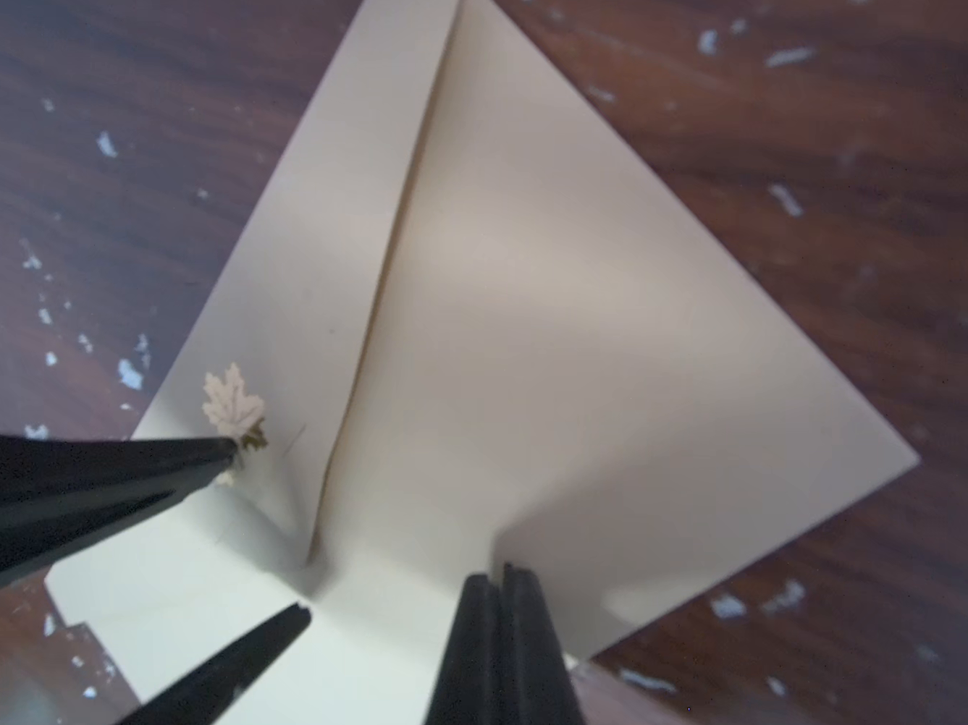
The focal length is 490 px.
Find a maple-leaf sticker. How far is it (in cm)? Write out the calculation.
Pixel: (232, 409)
Opposite edges: (207, 373), (262, 446)
Apparent size = √((262 − 207)² + (446 − 373)²) = 91 px
True size ≈ 2.3 cm
Depth = focal length × true size / apparent size = 490 × 2.3 / 91 = 12.4 cm
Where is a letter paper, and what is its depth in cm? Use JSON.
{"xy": [369, 677], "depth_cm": 11.9}
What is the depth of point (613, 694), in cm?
9.8
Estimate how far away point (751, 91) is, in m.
0.08
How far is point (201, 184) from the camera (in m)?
0.12
